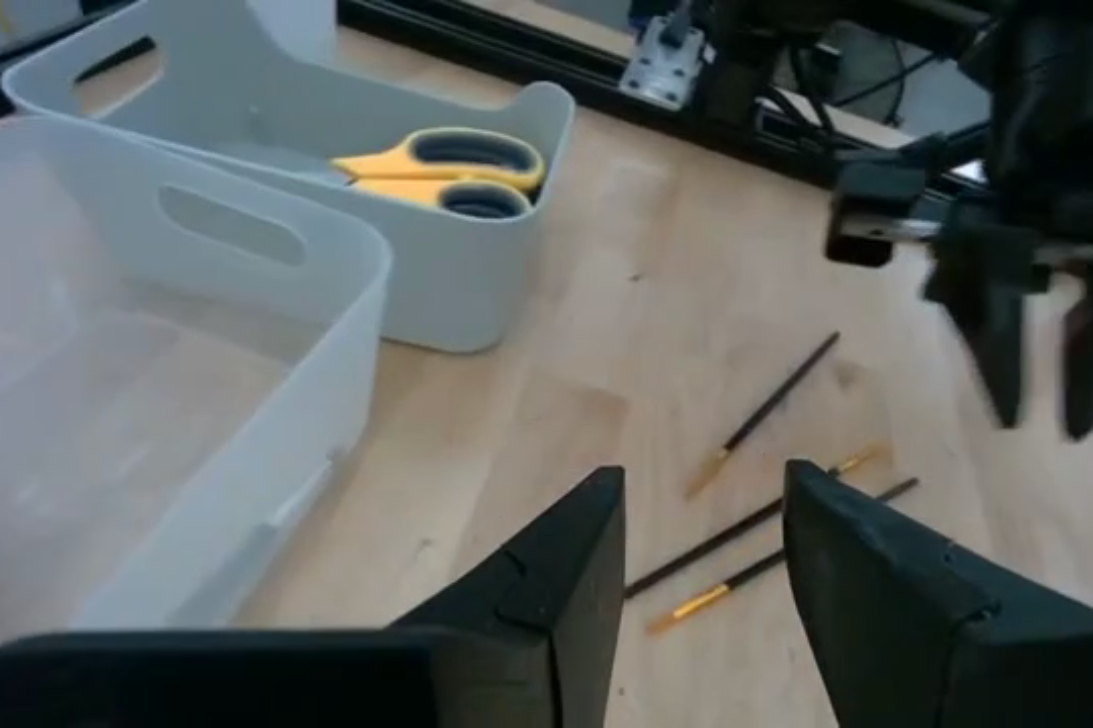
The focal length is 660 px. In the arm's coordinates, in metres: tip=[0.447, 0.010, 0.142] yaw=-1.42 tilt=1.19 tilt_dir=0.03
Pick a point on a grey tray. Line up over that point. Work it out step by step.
Grey tray: at (462, 241)
Going straight down, the gripper lands: below the image
Gap right in the image ≈ -0.062 m
Gap up in the image ≈ 0.149 m
Image right, in the arm's axes = (cos(yaw), sin(yaw)) = (cos(-1.42), sin(-1.42)) = (0.150, -0.989)
Image up, in the arm's axes = (-sin(yaw), cos(yaw)) = (0.989, 0.150)
Move = gap right · image right + gap up · image up = -0.062 · (0.150, -0.989) + 0.149 · (0.989, 0.150) = (0.138, 0.084) m
Goal = tip + move = (0.447, 0.010) + (0.138, 0.084) = (0.585, 0.094) m
Length of the move = √(0.138² + 0.084²) = 0.162 m
Lined up before the move (within 0.02 m)? 0.162 ≥ 0.02, so no
